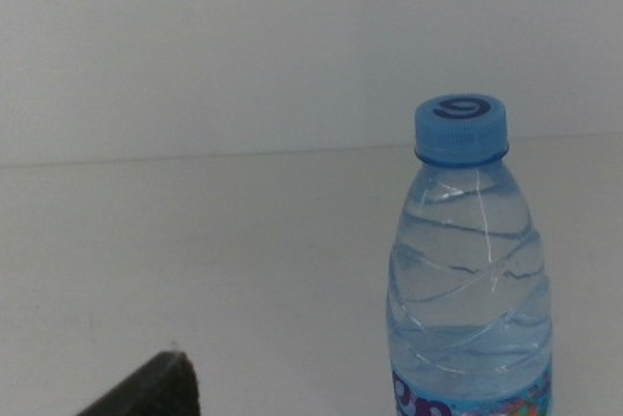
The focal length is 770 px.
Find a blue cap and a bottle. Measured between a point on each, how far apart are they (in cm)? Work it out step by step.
Blue cap: pixel (462, 134), depth ≈ 24.7 cm
Bottle: pixel (469, 287), depth ≈ 26.7 cm
Difference in the image plane ≈ 5.2 cm
Depth difference = 26.7 - 24.7 = 2.0 cm
Total distance = √(difference in the image plane² + depth difference²) = √(5.2² + 2.0²) = 5.6 cm
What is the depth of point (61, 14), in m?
0.609
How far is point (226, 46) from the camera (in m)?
0.617
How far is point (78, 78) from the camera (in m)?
0.635
